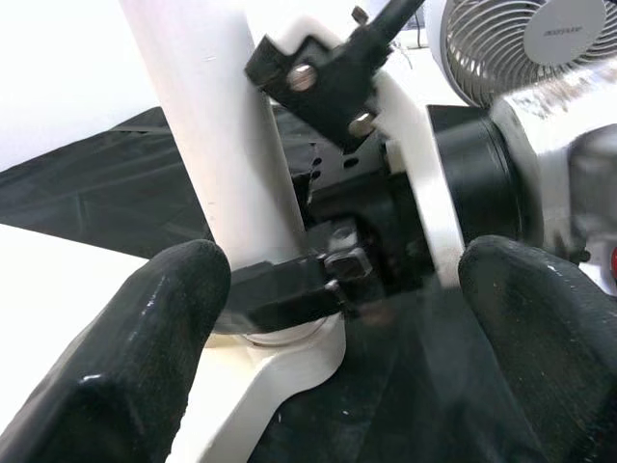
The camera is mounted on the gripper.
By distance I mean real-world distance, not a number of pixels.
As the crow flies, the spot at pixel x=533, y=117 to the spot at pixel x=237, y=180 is 95 mm.
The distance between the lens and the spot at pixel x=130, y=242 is 320 mm.
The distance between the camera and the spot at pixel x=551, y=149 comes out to 103 mm.
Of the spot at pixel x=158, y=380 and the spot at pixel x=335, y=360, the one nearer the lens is the spot at pixel x=158, y=380.
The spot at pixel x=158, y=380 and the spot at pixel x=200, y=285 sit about 25 mm from each other.
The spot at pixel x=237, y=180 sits 143 mm from the camera.
